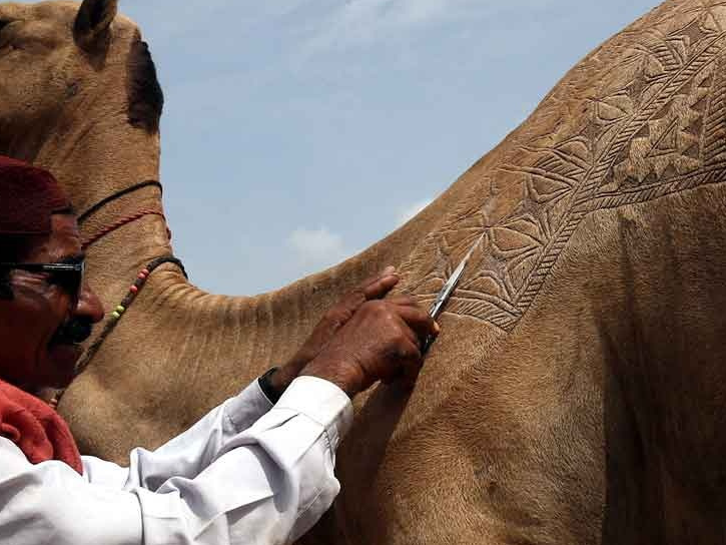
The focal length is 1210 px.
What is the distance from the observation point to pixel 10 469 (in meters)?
2.34

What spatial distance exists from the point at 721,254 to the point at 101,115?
3.69 meters

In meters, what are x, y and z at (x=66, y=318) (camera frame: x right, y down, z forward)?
(-0.69, 0.10, 2.86)

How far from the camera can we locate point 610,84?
3314 millimetres

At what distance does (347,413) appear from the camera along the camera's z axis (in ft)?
9.00

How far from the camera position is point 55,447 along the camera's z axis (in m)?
2.67

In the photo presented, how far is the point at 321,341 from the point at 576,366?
0.76 metres

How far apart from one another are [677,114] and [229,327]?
82.2 inches

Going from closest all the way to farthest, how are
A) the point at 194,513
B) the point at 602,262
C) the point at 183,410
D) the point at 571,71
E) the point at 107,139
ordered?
1. the point at 194,513
2. the point at 602,262
3. the point at 571,71
4. the point at 183,410
5. the point at 107,139

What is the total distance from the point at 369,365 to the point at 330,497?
436mm

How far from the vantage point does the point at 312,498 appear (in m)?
2.57

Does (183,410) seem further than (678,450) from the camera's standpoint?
Yes

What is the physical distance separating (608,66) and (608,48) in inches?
4.7

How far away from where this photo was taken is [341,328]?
3.20 m

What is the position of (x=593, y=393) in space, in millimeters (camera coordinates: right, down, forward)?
(548, 287, 2866)

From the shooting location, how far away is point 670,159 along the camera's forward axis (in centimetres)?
287

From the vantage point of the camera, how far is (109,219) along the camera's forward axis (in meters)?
5.47

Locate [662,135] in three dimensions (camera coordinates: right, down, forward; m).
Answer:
(0.74, -0.34, 2.93)

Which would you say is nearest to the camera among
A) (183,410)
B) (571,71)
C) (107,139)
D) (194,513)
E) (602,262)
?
(194,513)

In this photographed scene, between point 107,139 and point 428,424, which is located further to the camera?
point 107,139

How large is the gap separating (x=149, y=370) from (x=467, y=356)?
1.90m

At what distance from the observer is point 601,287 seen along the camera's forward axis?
9.52ft

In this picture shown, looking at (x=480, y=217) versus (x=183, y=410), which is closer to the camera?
(x=480, y=217)
